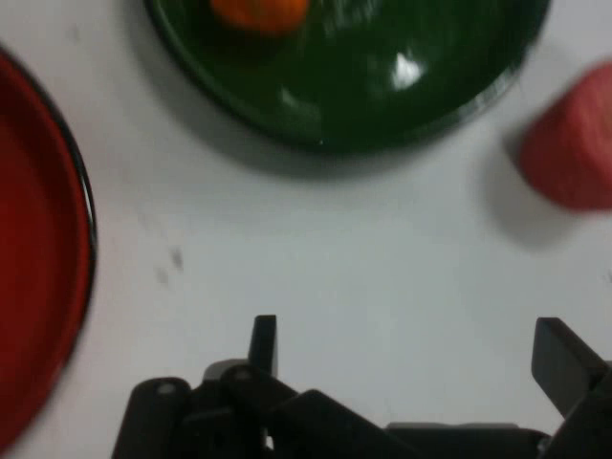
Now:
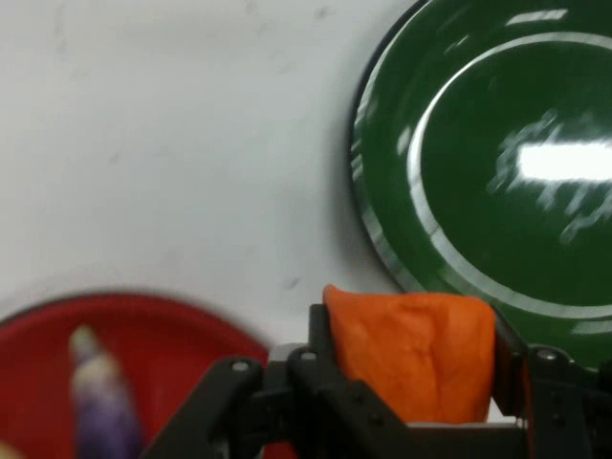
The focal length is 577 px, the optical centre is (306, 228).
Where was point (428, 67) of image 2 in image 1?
out of view
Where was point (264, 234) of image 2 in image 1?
out of view
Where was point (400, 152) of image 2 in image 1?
out of view
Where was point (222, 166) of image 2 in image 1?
out of view
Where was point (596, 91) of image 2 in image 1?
out of view
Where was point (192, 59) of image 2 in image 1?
out of view
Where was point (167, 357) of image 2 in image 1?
out of view
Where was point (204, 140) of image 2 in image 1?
out of view
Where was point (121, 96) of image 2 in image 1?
out of view
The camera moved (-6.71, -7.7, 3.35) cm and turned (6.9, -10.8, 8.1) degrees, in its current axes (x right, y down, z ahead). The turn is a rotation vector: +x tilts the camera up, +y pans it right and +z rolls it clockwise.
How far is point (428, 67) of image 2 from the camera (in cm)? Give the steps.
In image 1: out of view, so can't triangulate
Depth ≈ 30.9 cm
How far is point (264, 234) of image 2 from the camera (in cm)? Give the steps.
In image 1: out of view, so can't triangulate
Depth ≈ 31.6 cm
